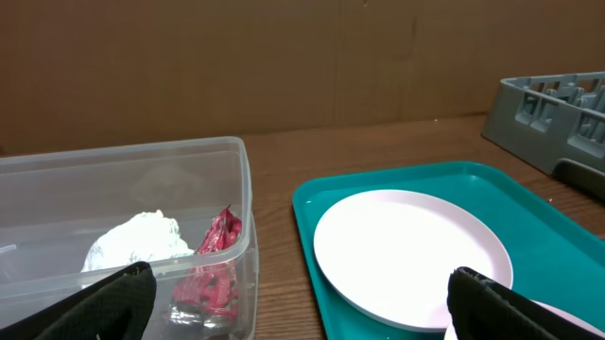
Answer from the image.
<question>Is point (478, 246) less than 50 centimeters away from where the picture was taken? Reply YES or NO.</question>
<answer>YES</answer>
<question>Along the viewing direction, how far away is point (380, 146)? Roughly is fine. Tell me briefly.</question>
<answer>Looks like 55 centimeters.</answer>
<question>What is the direct line distance between point (544, 263) and point (275, 299)? Roughly is fine. Tell me briefly.</question>
<answer>Close to 27 centimeters.</answer>
<question>Camera-to-point (439, 131) range? Roughly is fine. Tell me briefly.</question>
<answer>Somewhere near 60 centimeters.</answer>
<question>How far does point (168, 212) sit from point (443, 21)? Roughly is fine. Tell me briefly.</question>
<answer>Somewhere around 56 centimeters.</answer>
<question>Need depth of point (275, 299) from the camera. Roughly is fine. Answer in a sentence.</question>
<answer>It's roughly 28 centimeters from the lens.</answer>
